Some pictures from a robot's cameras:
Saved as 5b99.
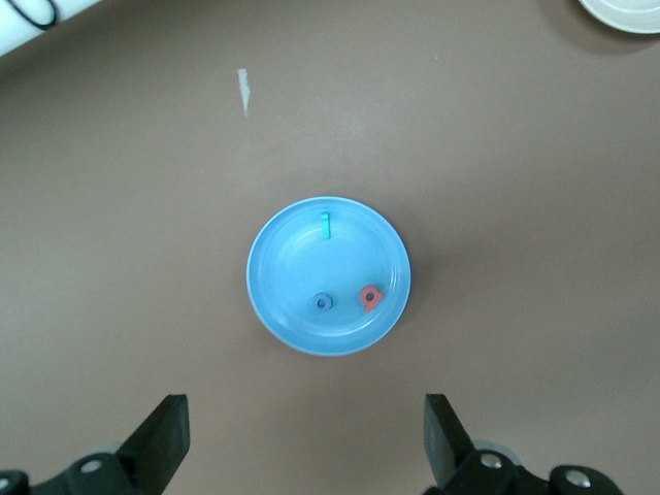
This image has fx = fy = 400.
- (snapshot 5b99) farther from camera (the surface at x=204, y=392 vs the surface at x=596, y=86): The surface at x=204, y=392.
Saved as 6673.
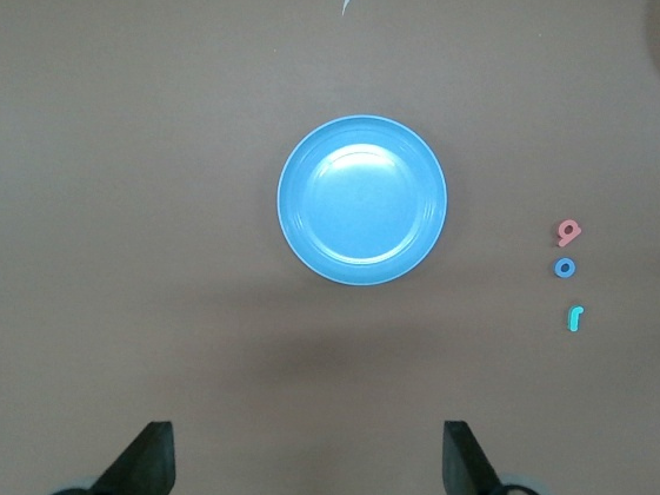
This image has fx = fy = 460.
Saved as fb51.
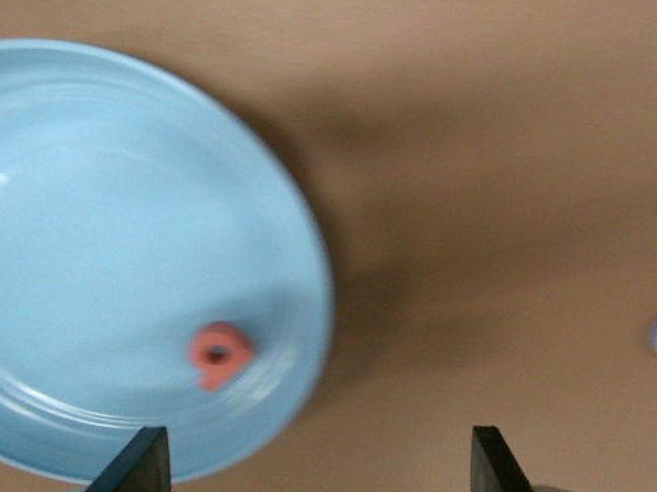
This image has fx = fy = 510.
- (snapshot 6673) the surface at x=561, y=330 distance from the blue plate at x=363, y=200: 30.7 cm.
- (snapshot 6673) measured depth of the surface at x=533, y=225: 55.9 cm.
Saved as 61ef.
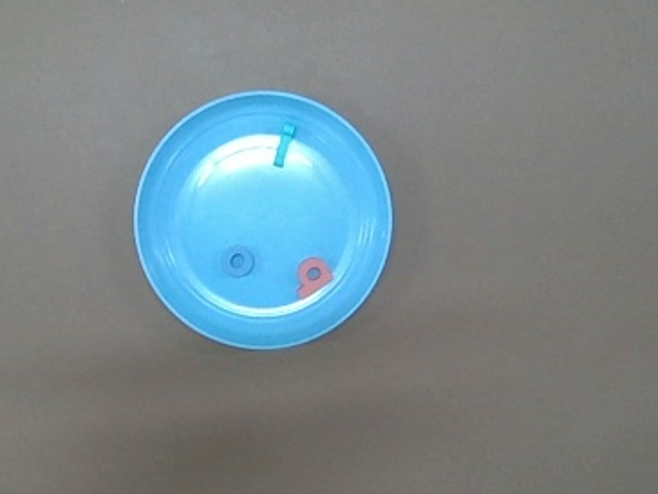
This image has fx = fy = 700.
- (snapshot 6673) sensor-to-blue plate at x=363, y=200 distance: 55.2 cm.
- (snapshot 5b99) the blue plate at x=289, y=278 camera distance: 50.2 cm.
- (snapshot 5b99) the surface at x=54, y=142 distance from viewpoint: 49.3 cm.
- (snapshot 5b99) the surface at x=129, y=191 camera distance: 49.9 cm.
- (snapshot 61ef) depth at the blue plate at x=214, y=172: 54.9 cm.
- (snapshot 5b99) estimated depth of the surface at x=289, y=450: 55.2 cm.
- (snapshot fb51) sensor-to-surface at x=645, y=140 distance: 20.8 cm.
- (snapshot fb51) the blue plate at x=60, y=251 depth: 22.5 cm.
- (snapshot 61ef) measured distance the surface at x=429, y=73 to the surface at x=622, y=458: 36.4 cm.
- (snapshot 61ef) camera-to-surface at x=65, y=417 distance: 55.5 cm.
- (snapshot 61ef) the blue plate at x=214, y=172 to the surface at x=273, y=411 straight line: 20.2 cm.
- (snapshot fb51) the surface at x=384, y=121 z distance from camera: 20.9 cm.
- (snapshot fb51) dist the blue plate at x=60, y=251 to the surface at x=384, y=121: 14.9 cm.
